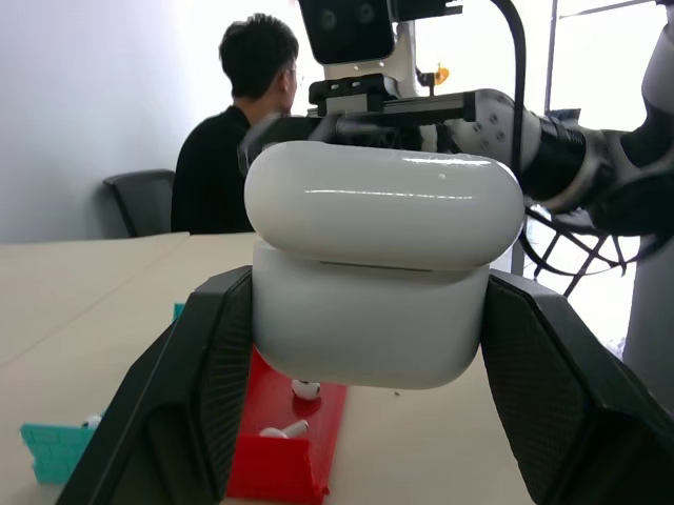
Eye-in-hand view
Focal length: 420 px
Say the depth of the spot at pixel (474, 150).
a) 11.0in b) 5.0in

a

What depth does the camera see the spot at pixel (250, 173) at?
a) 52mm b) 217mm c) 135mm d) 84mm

d

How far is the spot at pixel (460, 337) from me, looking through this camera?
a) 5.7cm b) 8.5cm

b

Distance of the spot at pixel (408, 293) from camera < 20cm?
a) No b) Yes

b

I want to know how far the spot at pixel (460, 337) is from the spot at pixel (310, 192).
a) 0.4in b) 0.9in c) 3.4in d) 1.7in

d

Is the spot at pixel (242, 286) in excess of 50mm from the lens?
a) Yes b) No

a

